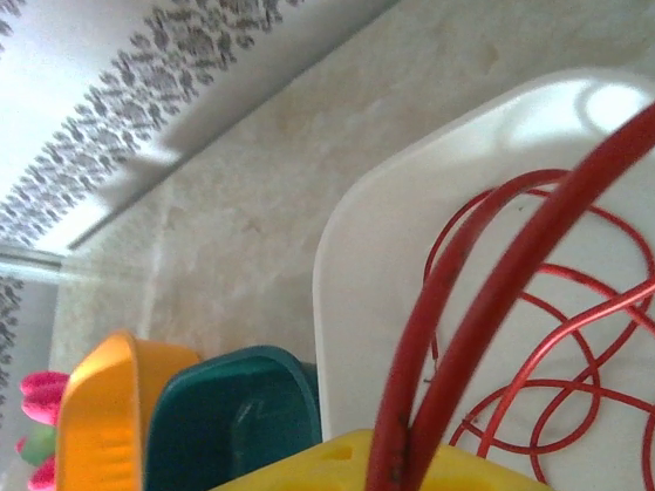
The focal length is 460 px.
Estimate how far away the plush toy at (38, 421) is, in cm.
48.3
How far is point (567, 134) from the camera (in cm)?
18.0
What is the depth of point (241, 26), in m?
0.351
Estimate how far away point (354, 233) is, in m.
0.224
